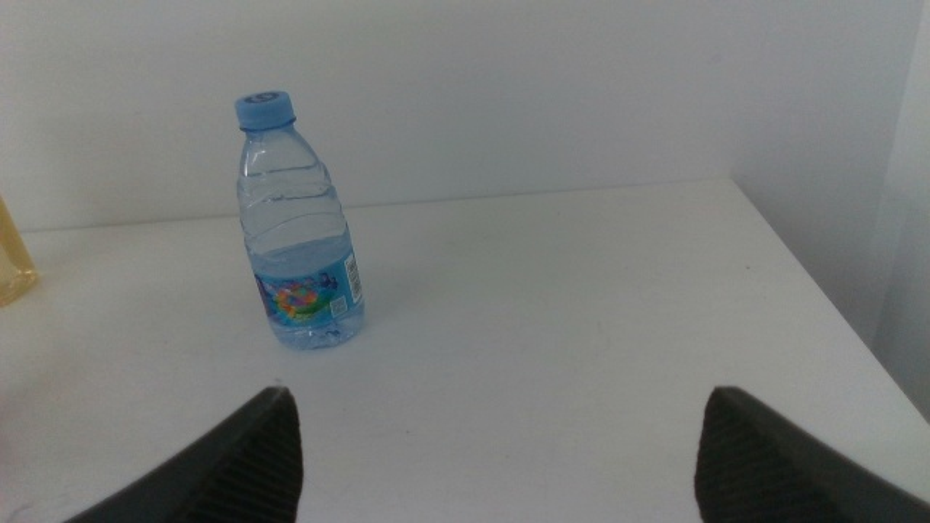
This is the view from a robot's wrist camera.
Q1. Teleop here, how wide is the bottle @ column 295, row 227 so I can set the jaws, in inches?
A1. 2.4in

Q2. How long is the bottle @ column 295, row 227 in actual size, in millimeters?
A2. 168mm

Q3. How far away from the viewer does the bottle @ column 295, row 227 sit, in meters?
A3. 0.410m

